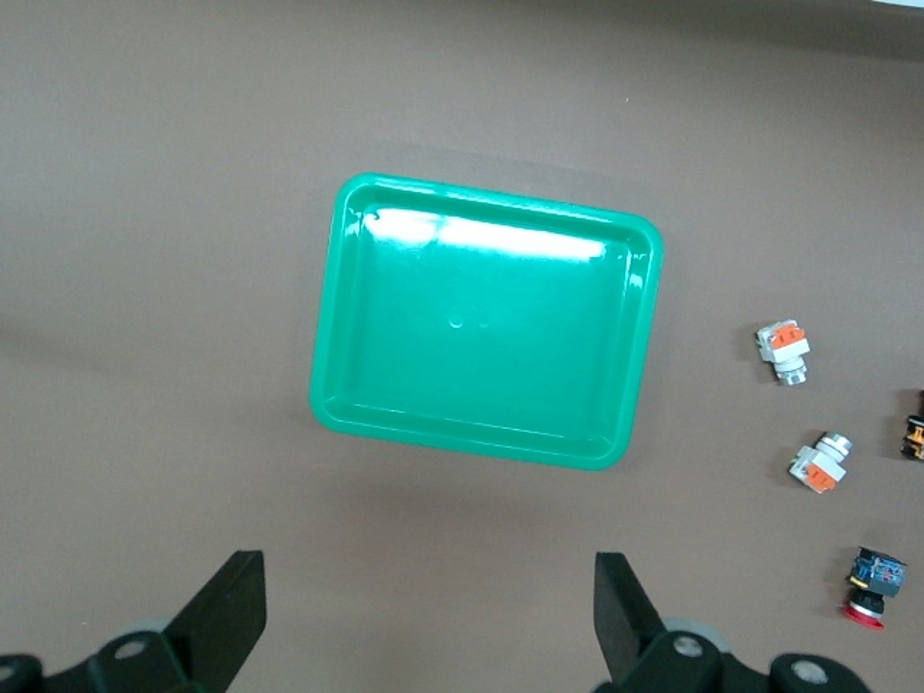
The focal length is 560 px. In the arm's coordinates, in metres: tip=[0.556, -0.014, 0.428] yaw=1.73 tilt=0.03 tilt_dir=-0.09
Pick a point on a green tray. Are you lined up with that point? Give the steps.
Green tray: at (482, 319)
Where the gripper would land: (460, 364)
Error right in the image: about 0.026 m
Error up in the image: about 0.048 m
Image right, in the arm's axes = (cos(yaw), sin(yaw)) = (cos(1.73), sin(1.73)) = (-0.159, 0.987)
Image up, in the arm's axes = (-sin(yaw), cos(yaw)) = (-0.987, -0.159)
Move = error right * image right + error up * image up = 0.026 * (-0.159, 0.987) + 0.048 * (-0.987, -0.159) = (-0.052, 0.018) m
Goal = tip + move = (0.556, -0.014) + (-0.052, 0.018) = (0.504, 0.004) m
Length of the move = sqrt((-0.052)^2 + 0.018^2) = 0.055 m
Lined up (within 0.02 m)? 0.055 >= 0.02, so no
